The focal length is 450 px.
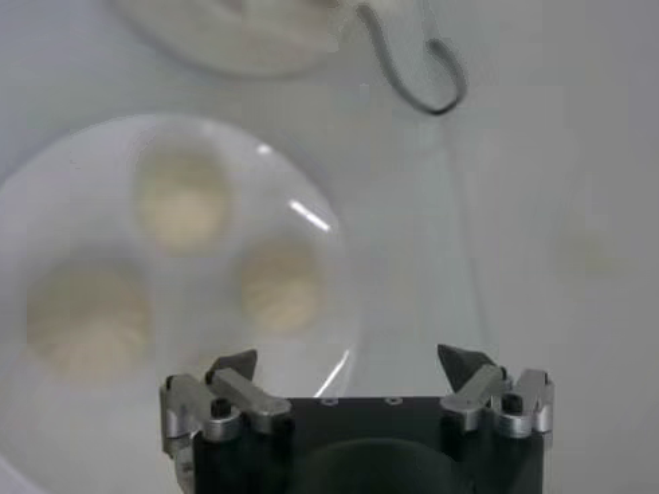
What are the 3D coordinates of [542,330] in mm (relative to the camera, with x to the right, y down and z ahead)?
(246, 96, 507)

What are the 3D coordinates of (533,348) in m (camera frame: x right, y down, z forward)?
(0.240, 0.119, 0.519)

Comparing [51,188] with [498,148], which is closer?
[51,188]

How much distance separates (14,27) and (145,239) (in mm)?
184

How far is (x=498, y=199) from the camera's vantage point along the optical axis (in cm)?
54.5

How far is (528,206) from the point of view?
51.2 cm

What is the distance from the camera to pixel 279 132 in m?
0.446

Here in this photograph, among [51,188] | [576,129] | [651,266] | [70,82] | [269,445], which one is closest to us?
[269,445]

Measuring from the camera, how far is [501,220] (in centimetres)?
54.3

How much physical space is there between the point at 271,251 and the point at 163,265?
98 millimetres

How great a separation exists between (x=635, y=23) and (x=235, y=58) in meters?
0.375

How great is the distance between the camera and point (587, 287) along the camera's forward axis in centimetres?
46.2

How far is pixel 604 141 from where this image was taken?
1.436ft

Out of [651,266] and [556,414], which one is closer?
[651,266]

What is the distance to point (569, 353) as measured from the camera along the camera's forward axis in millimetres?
482

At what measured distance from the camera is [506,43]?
1.706ft

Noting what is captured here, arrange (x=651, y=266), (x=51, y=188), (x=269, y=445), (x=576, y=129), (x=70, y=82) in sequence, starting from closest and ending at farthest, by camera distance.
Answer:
(x=269, y=445), (x=51, y=188), (x=70, y=82), (x=651, y=266), (x=576, y=129)

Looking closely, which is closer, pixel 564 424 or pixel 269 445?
pixel 269 445

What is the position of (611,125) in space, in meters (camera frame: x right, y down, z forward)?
(0.275, -0.119, 0.431)

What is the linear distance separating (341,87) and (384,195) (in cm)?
12.9

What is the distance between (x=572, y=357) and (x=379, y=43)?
426 millimetres

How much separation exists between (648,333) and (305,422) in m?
0.411

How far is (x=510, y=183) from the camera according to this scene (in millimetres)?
529
